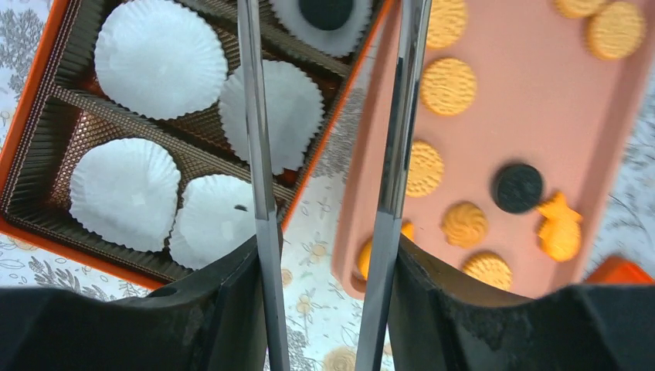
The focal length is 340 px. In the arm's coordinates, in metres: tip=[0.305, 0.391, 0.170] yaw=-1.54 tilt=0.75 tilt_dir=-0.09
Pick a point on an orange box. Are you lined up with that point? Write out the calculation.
Orange box: pixel (31, 116)
Where the gripper would land if it went straight down: (313, 186)
Offset right in the picture ≈ -0.199 m
Offset up in the picture ≈ 0.061 m
Picture right, in the arm's axes = (cos(yaw), sin(yaw)) = (cos(-1.54), sin(-1.54)) = (0.031, -1.000)
Picture up, in the arm's axes = (-sin(yaw), cos(yaw)) = (1.000, 0.031)
Move = offset right × picture right + offset up × picture up = -0.199 × (0.031, -1.000) + 0.061 × (1.000, 0.031) = (0.055, 0.201) m
New position = tip + move = (0.305, 0.391) + (0.055, 0.201) = (0.360, 0.592) m
Distance to move = √(0.055² + 0.201²) = 0.208 m
Lined up (within 0.02 m)? 0.208 ≥ 0.02, so no
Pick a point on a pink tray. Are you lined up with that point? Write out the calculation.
Pink tray: pixel (525, 116)
Where the gripper would land if it went straight down: (313, 186)
Offset right in the picture ≈ 0.193 m
Offset up in the picture ≈ 0.062 m
Picture right, in the arm's axes = (cos(yaw), sin(yaw)) = (cos(-1.54), sin(-1.54)) = (0.031, -1.000)
Picture up, in the arm's axes = (-sin(yaw), cos(yaw)) = (1.000, 0.031)
Move = offset right × picture right + offset up × picture up = 0.193 × (0.031, -1.000) + 0.062 × (1.000, 0.031) = (0.068, -0.191) m
New position = tip + move = (0.305, 0.391) + (0.068, -0.191) = (0.373, 0.200) m
Distance to move = √(0.068² + (-0.191)²) = 0.203 m
Lined up (within 0.02 m)? 0.203 ≥ 0.02, so no
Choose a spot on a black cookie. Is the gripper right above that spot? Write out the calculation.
Black cookie: pixel (517, 188)
Where the gripper would land if it went straight down: (313, 186)
Offset right in the picture ≈ 0.182 m
Offset up in the picture ≈ -0.003 m
Picture right, in the arm's axes = (cos(yaw), sin(yaw)) = (cos(-1.54), sin(-1.54)) = (0.031, -1.000)
Picture up, in the arm's axes = (-sin(yaw), cos(yaw)) = (1.000, 0.031)
Move = offset right × picture right + offset up × picture up = 0.182 × (0.031, -1.000) + (-0.003) × (1.000, 0.031) = (0.003, -0.182) m
New position = tip + move = (0.305, 0.391) + (0.003, -0.182) = (0.308, 0.209) m
Distance to move = √(0.003² + (-0.182)²) = 0.182 m
Lined up (within 0.02 m)? 0.182 ≥ 0.02, so no
